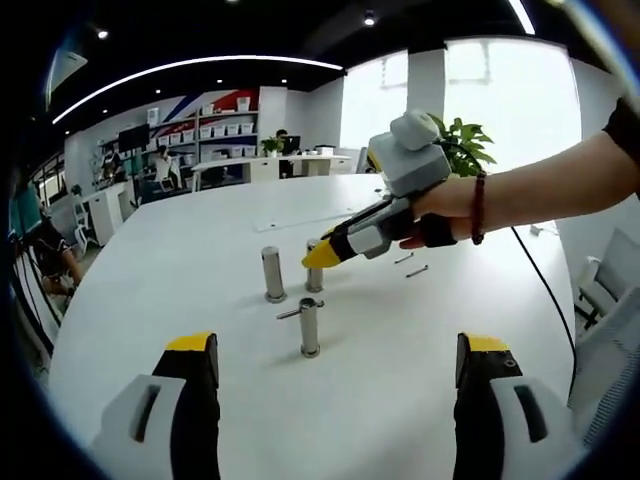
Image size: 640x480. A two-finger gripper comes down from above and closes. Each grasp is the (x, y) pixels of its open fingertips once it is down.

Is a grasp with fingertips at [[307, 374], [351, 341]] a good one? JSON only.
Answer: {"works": false, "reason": "misses"}

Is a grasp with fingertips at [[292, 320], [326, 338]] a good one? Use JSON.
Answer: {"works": true}

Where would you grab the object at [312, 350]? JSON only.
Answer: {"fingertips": [[288, 329], [330, 328]]}

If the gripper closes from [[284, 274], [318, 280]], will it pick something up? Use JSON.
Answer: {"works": false, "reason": "finger_hits_object"}

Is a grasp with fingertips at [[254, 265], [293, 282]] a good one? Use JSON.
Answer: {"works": true}

